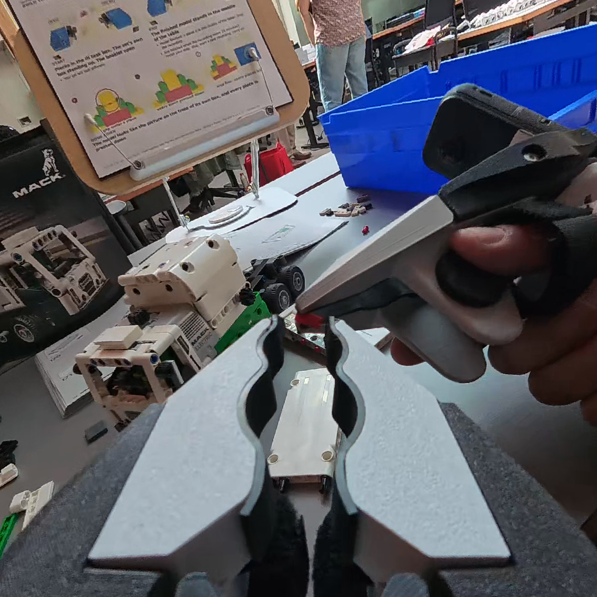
Prompt: From the camera, how far is the spot at (548, 171) (millimeters)?
Response: 156

Prompt: Is the separation between the spot at (490, 566) and the camera under 90 mm? Reply YES or NO.
Response: YES

Prompt: Tell me the distance from the viewpoint to the spot at (154, 456). Report lengths in millimeters.
Response: 78

Prompt: Who's farther from the camera here, the spot at (340, 494) or the spot at (581, 383)?
Response: spot at (581, 383)

Prompt: When you look at this picture and think about how far things are from the camera, which would you say is nearer, the spot at (132, 85) or the spot at (235, 589)?
Response: spot at (235, 589)

